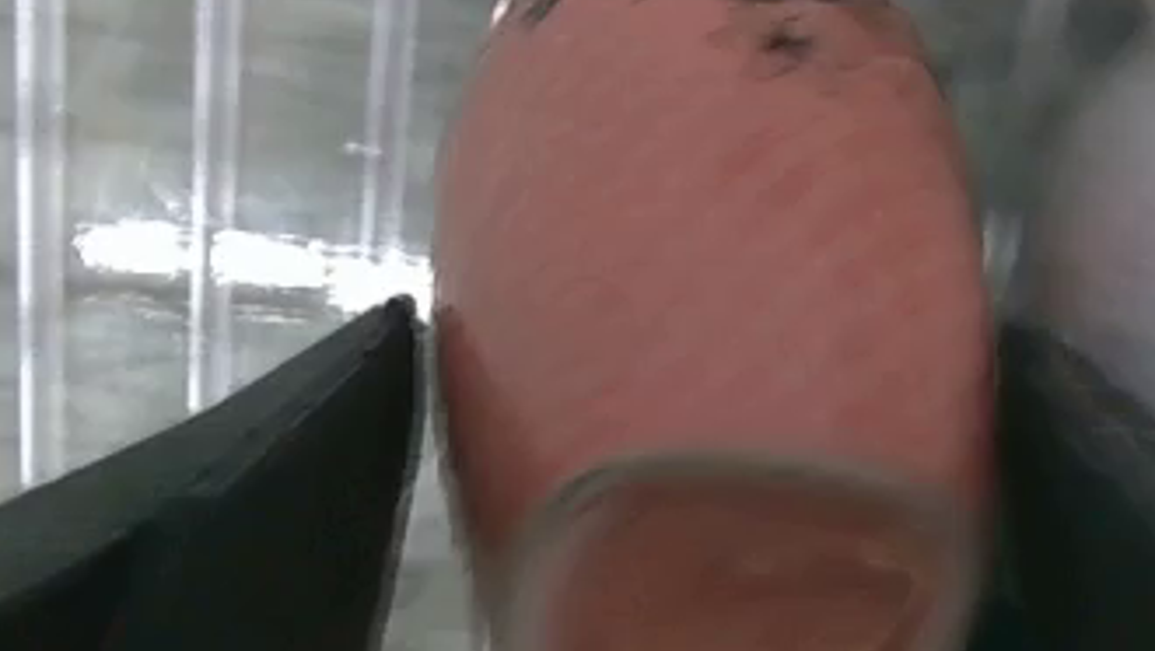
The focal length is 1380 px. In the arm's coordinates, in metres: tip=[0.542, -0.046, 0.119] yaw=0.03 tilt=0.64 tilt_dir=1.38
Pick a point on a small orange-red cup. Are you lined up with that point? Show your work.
Small orange-red cup: pixel (712, 334)
Spot straight below the gripper: (711, 346)
Offset right in the picture ≈ -0.003 m
Offset up in the picture ≈ 0.013 m
Picture right, in the arm's axes = (cos(yaw), sin(yaw)) = (cos(0.03), sin(0.03)) = (1.000, 0.030)
Picture up, in the arm's axes = (-sin(yaw), cos(yaw)) = (-0.030, 1.000)
Move = offset right · picture right + offset up · picture up = -0.003 · (1.000, 0.030) + 0.013 · (-0.030, 1.000) = (-0.003, 0.013) m
Goal = tip + move = (0.542, -0.046) + (-0.003, 0.013) = (0.539, -0.033) m
Length of the move = √((-0.003)² + 0.013²) = 0.013 m
Lined up (within 0.02 m)? 0.013 < 0.02, so yes
